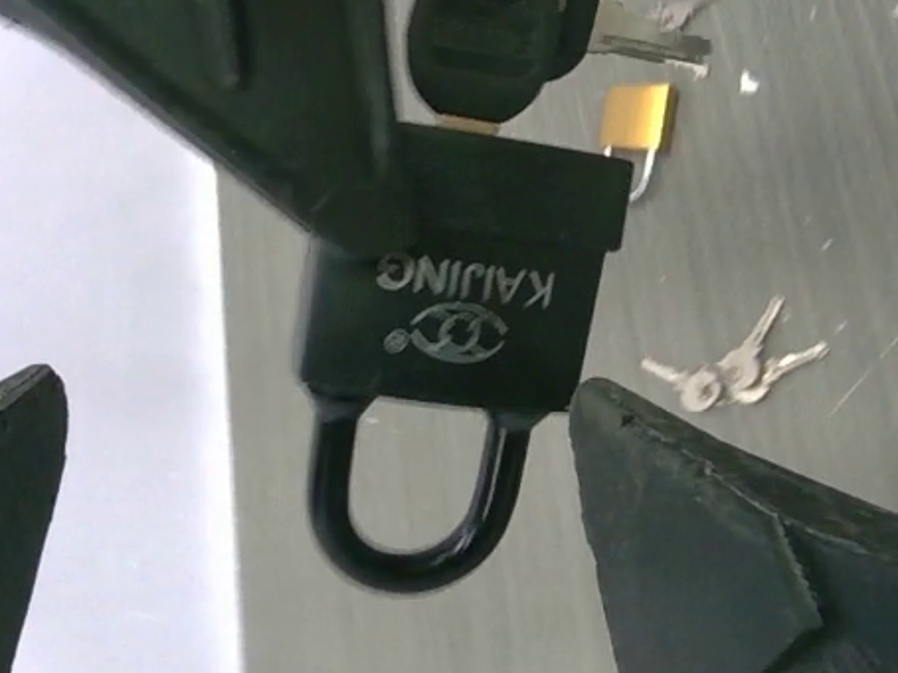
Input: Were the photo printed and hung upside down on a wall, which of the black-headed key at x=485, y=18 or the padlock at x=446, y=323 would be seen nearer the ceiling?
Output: the padlock
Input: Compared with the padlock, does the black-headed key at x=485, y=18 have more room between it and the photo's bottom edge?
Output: yes
